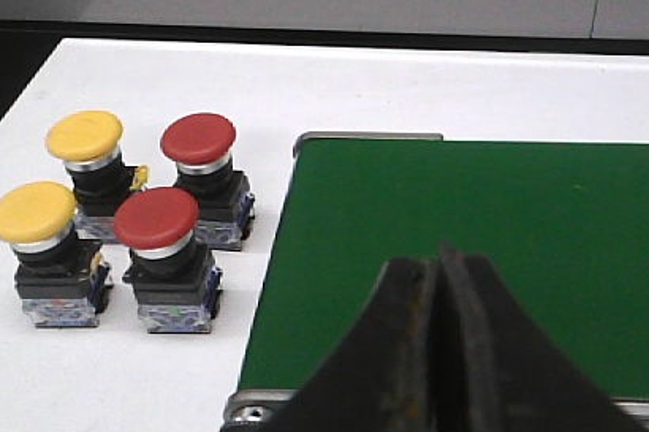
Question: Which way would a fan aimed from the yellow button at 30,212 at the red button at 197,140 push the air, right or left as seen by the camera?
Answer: right

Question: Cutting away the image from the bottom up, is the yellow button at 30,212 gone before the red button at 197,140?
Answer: yes

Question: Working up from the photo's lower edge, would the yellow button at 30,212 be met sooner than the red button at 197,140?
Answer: yes

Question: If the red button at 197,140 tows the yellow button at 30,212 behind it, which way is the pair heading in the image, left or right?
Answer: right

